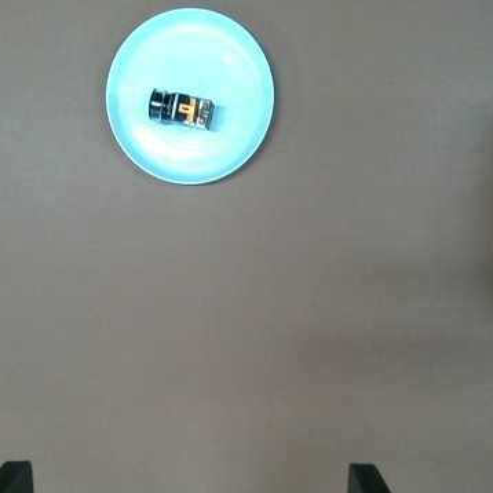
The breadth of the light blue plate located at (190, 51) is about 7.3 inches.
The distance between the lens and the light blue plate located at (190, 51) is 23.2 inches.
